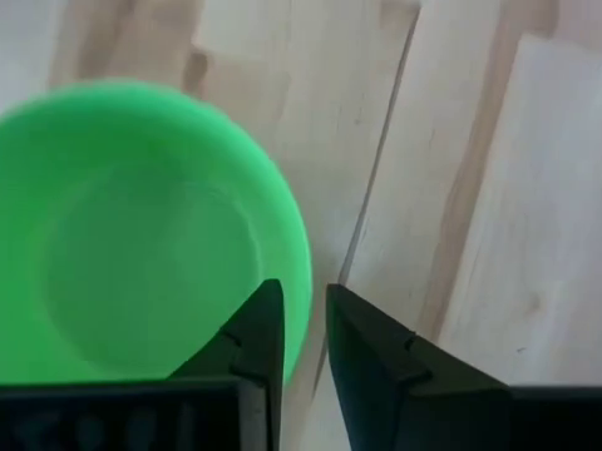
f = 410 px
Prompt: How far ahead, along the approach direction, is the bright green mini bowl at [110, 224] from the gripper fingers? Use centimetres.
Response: The bright green mini bowl at [110, 224] is 5.7cm ahead.

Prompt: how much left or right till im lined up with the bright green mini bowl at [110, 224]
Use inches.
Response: 3.0in to the left or so.

